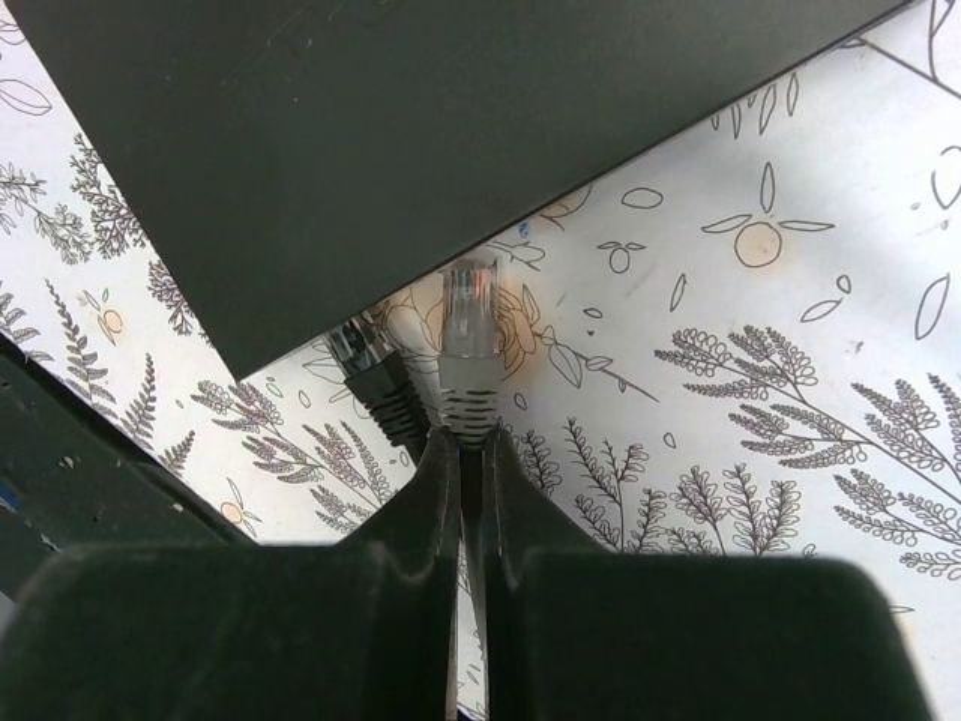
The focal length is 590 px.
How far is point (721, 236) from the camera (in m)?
0.123
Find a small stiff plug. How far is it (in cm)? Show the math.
Location: (376, 371)
Edge pixels: (362, 404), (406, 369)
Apparent size = sqrt((406 - 362)**2 + (404 - 369)**2) = 56 px
Real size ~ 1.5 cm
Distance = focal length * real size / apparent size = 590 * 1.5 / 56 = 15.8 cm
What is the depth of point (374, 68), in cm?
10.8
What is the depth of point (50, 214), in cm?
18.1
